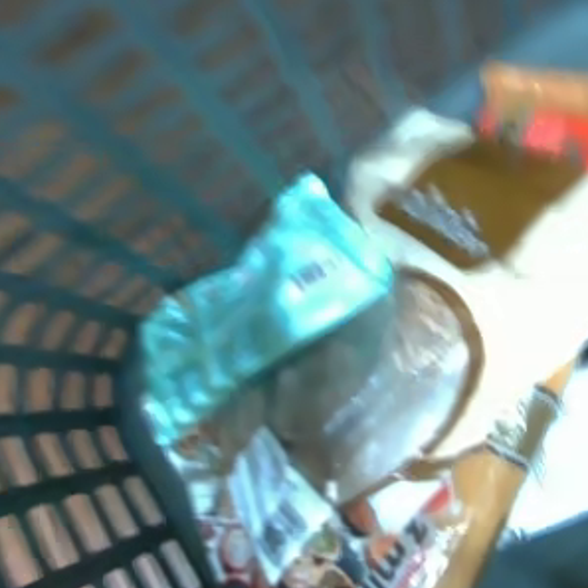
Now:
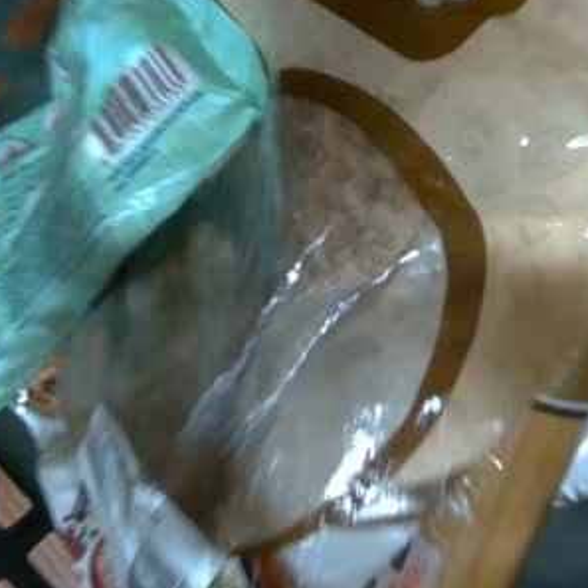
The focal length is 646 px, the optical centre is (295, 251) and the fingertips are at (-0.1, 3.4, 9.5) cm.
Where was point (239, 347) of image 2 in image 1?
[353, 396]
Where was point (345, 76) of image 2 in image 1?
[432, 272]
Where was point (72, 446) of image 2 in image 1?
[227, 462]
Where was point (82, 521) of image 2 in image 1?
[214, 516]
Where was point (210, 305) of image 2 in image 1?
[337, 377]
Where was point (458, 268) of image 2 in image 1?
[472, 358]
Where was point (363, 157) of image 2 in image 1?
[438, 306]
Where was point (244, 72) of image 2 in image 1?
[375, 265]
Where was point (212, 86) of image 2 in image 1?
[357, 269]
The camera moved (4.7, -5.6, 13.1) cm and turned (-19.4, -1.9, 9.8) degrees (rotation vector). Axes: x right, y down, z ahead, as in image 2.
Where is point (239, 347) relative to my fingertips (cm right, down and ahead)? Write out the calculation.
In image 1: (353, 396)
Lens distortion: small
With the camera's turn undone = (353, 396) rotated by (19.4, 1.9, -9.8) degrees = (379, 162)
Shift in y = 162 - 347 = -185 px
Pixels from centre = 162 - 251 = -89 px
Depth = (focal length * move down - pixels from centre * move ahead) / shift = (646 * (-5.6) - (-89) * 13.1) / (-185) = (-3617.6 - (-1165.9)) / (-185) = -2451.7 / (-185) = 13.3 cm
Right of the camera = (x - centre x) * depth / focal length = (239 - 295) * 13.3 / 646 = -1.2 cm
Down from the camera = (y - centre y) * depth / focal length = (347 - 251) * 13.3 / 646 = 2.0 cm
From the fingertips = (right, down, depth) - fingertips = (-1.2, 2.0, 13.3) - (-0.1, 3.4, 9.5) = (-1.1, -1.4, 3.8) cm
Between the fingers? no
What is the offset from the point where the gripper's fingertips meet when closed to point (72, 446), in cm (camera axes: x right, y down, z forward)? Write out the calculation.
In image 1: (227, 462)
Lens distortion: small
With the camera's turn undone = (227, 462) rotated by (19.4, 1.9, -9.8) degrees = (268, 243)
Shift in y = 243 - 446 = -203 px
Pixels from centre = 243 - 251 = -8 px
Depth = (focal length * move down - pixels from centre * move ahead) / shift = (646 * (-5.6) - (-8) * 13.1) / (-203) = (-3617.6 - (-104.8)) / (-203) = -3512.8 / (-203) = 17.3 cm
Right of the camera = (x - centre x) * depth / focal length = (72 - 295) * 17.3 / 646 = -6.0 cm
Down from the camera = (y - centre y) * depth / focal length = (446 - 251) * 17.3 / 646 = 5.2 cm
From the fingertips = (right, down, depth) - fingertips = (-6.0, 5.2, 17.3) - (-0.1, 3.4, 9.5) = (-5.9, 1.8, 7.8) cm
Between the fingers? no
